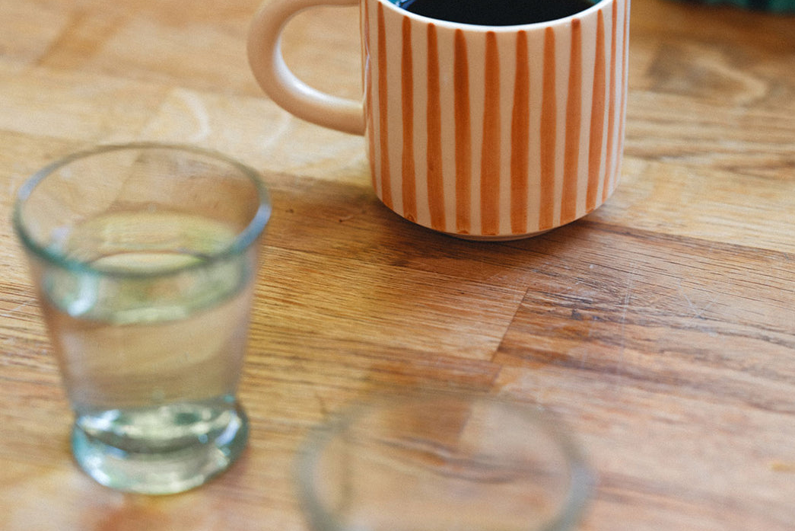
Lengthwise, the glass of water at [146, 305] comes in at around 0.095 meters.
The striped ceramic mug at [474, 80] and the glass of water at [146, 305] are 0.125 meters apart.
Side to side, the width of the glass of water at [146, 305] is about 0.058 meters.
